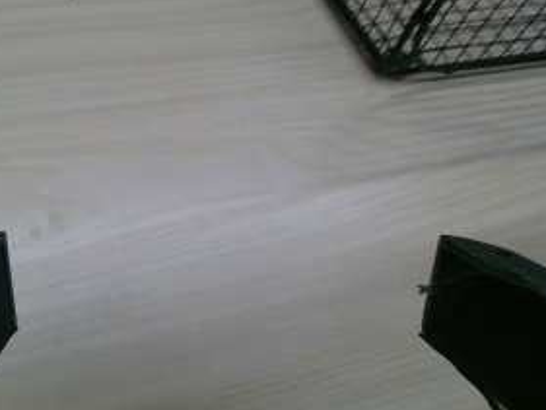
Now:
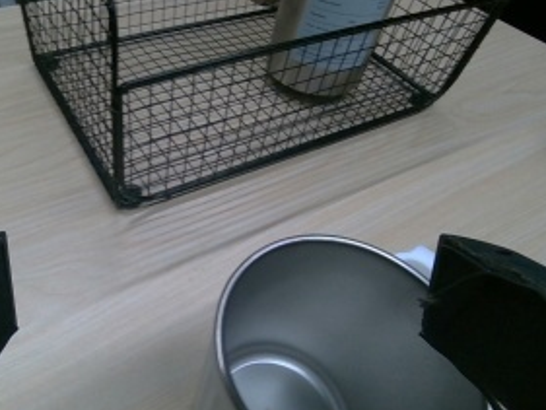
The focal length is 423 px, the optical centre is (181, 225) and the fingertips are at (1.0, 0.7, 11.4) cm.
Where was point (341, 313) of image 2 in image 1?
out of view
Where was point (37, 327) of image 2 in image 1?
[283, 197]
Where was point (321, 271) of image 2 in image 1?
out of view
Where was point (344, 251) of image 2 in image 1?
out of view
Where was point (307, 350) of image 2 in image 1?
out of view
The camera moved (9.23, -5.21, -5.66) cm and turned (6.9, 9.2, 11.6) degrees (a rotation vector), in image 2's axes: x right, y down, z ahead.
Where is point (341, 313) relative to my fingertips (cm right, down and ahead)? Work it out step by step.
Match in image 1: out of view, so can't triangulate
Depth by eye ≈ 18.6 cm
Right of the camera = (x - centre x) × depth / focal length = (341 - 181) × 18.6 / 423 = 7.0 cm
Down from the camera = (y - centre y) × depth / focal length = (313 - 225) × 18.6 / 423 = 3.9 cm
From the fingertips = (right, down, depth) - fingertips = (7.0, 3.9, 18.6) - (1.0, 0.7, 11.4) = (6.0, 3.2, 7.2) cm
Between the fingers? no
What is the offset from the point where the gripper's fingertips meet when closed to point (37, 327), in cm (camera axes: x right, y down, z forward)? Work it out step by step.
Match in image 1: (283, 197)
Lens distortion: small
With the camera's turn undone = (283, 197) rotated by (-6.9, -9.2, -11.6) degrees = (211, 235)
Shift in x = 211 - 37 = 174 px
Pixels from centre = 211 - 181 = 30 px
Depth = (focal length × move right - pixels from centre × move ahead) / shift = (423 × 9.23 - 30 × (-5.66)) / 174 = (3904.29 - (-169.8)) / 174 = 4074.09 / 174 = 23.4 cm
Right of the camera = (x - centre x) × depth / focal length = (37 - 181) × 23.4 / 423 = -8.0 cm
Down from the camera = (y - centre y) × depth / focal length = (327 - 225) × 23.4 / 423 = 5.6 cm
From the fingertips = (right, down, depth) - fingertips = (-8.0, 5.6, 23.4) - (1.0, 0.7, 11.4) = (-9.0, 4.9, 12.0) cm
Between the fingers? no
